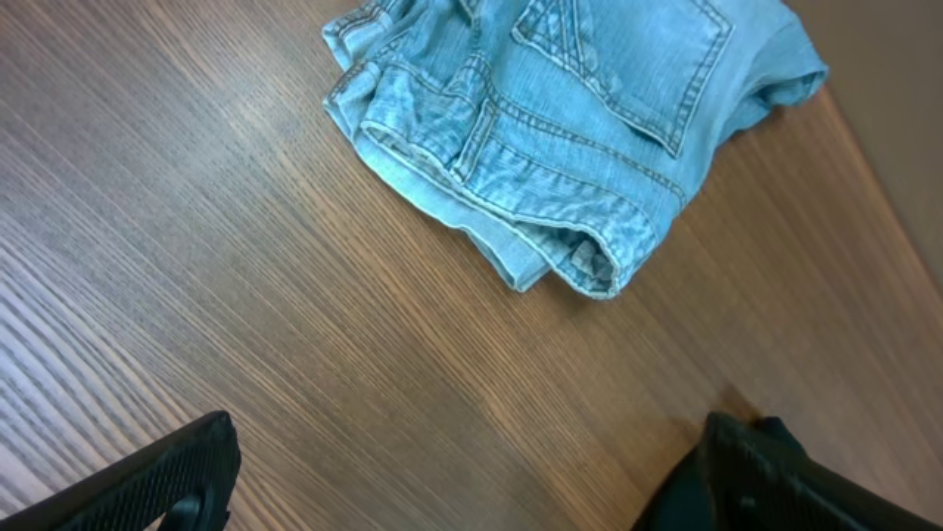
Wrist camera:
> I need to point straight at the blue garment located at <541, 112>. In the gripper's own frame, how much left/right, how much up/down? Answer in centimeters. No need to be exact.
4 cm right and 3 cm up
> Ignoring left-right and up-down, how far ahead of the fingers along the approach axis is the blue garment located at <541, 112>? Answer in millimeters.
228 mm
